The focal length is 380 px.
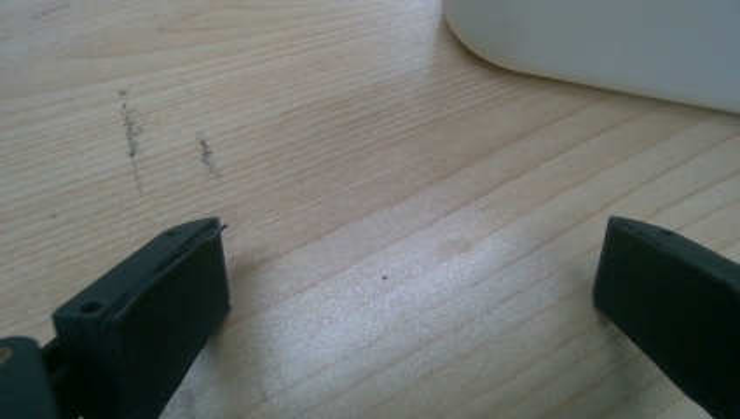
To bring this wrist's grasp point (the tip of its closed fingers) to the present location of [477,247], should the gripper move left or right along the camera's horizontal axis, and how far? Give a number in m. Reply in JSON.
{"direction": "right", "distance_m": 0.019}

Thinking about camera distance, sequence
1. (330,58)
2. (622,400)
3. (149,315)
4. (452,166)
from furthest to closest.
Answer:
1. (330,58)
2. (452,166)
3. (622,400)
4. (149,315)

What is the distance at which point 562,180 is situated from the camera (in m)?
0.112

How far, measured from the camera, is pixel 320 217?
10.7 centimetres

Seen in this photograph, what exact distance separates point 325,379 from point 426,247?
0.042 meters

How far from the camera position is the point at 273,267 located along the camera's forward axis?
0.330 feet

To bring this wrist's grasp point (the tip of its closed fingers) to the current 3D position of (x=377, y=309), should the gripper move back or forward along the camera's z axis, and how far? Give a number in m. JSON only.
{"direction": "back", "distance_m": 0.018}

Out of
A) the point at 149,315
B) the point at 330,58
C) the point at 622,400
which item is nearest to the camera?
the point at 149,315

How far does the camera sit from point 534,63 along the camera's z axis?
0.427ft

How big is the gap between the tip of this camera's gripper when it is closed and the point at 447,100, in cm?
4.8

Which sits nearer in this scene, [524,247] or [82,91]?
[524,247]

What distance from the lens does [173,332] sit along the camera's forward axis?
2.65 inches

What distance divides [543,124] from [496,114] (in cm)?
1.5

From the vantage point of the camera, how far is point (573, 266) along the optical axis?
0.328ft

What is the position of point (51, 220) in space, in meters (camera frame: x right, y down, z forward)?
(-0.091, 0.003, 0.107)

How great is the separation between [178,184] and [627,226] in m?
0.115

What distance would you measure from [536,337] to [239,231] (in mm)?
82

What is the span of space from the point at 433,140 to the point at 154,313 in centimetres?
8.8

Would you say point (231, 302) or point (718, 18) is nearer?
point (231, 302)

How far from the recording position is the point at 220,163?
0.377ft

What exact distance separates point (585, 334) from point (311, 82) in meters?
0.110

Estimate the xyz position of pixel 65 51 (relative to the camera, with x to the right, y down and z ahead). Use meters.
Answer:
(-0.111, -0.057, 0.136)

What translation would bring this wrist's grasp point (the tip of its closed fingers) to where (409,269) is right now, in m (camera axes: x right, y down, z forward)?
(0.001, 0.009, -0.013)

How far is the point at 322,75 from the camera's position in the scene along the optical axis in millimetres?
130

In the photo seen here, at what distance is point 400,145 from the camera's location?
11.7 cm

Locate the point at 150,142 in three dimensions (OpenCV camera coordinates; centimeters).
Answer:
(-6.9, -2.1, 11.9)

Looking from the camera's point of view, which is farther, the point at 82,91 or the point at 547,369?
the point at 82,91
